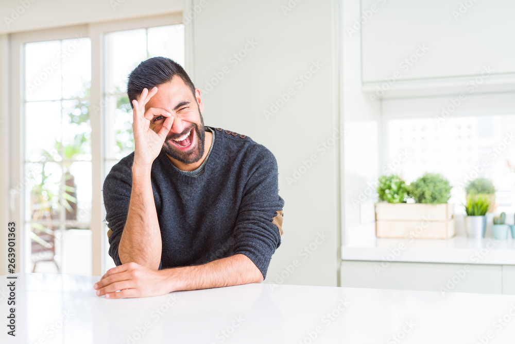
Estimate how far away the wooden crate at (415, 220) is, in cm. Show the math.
Endpoints: (375, 219), (454, 220)
Real size ≈ 37.7 cm
Size in the image = √((454 - 375)² + (220 - 219)²) = 79 px
Focal length ≈ 460 px
Distance from the camera = focal length × real size / size in the image = 460 × 37.7 / 79 = 219.5 cm
